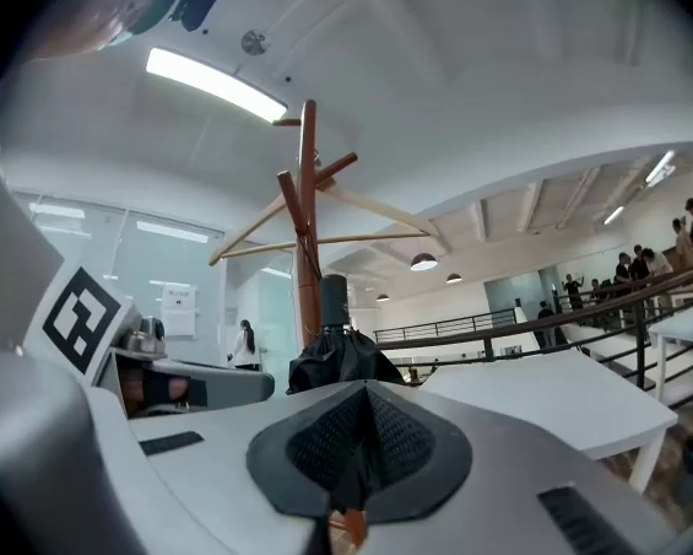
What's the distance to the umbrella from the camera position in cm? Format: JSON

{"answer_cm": 16}

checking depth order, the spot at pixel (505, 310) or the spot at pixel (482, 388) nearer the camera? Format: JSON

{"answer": "spot at pixel (482, 388)"}

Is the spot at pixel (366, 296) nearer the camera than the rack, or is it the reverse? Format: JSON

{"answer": "rack"}

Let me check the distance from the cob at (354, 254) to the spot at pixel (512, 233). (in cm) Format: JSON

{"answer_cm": null}

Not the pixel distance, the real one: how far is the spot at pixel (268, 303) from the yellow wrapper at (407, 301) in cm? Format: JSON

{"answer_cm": null}

